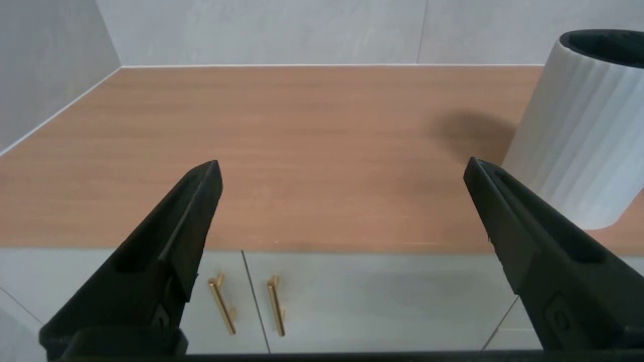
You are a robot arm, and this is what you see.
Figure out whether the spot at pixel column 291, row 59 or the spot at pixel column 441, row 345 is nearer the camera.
The spot at pixel column 441, row 345
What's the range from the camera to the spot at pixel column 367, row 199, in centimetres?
44.8cm
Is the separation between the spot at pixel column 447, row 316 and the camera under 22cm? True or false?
False
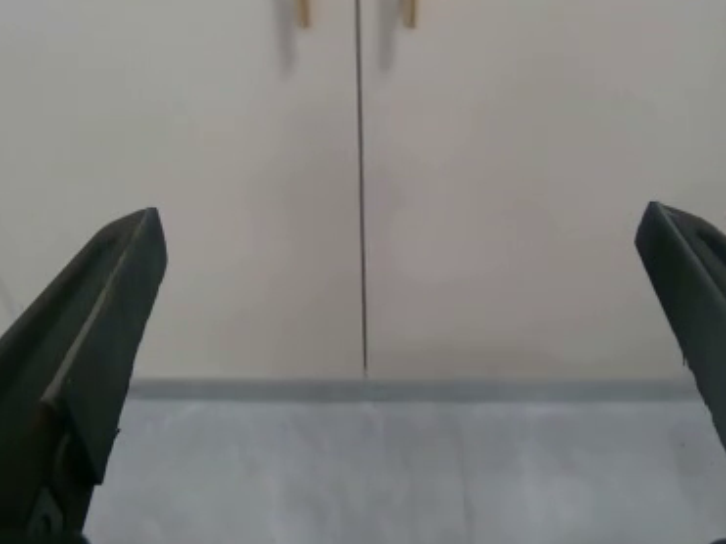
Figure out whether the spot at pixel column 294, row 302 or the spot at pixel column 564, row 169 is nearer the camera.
The spot at pixel column 564, row 169
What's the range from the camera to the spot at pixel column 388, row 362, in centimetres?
80.7cm
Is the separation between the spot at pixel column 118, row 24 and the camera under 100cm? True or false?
True
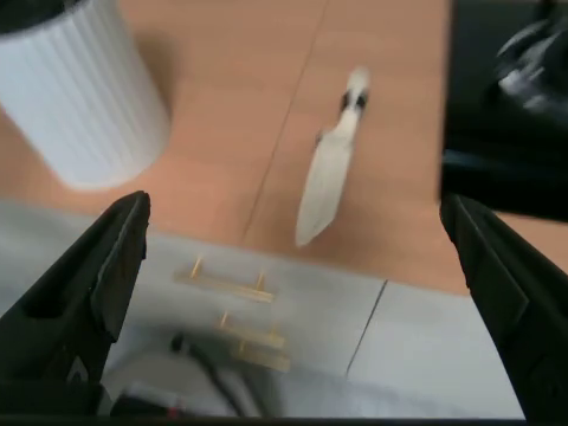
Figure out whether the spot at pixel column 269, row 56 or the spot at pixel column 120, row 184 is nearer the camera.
The spot at pixel column 120, row 184
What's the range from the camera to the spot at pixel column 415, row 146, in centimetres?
44.0cm
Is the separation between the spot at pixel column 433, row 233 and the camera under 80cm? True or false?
True
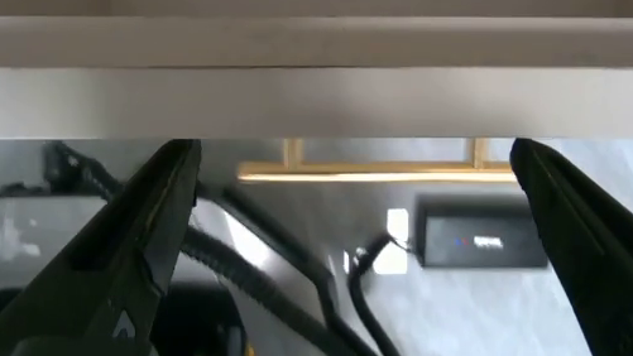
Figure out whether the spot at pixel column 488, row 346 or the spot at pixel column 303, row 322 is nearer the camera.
The spot at pixel column 303, row 322
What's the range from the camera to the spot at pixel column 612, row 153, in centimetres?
69.0cm
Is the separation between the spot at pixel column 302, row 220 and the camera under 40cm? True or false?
False
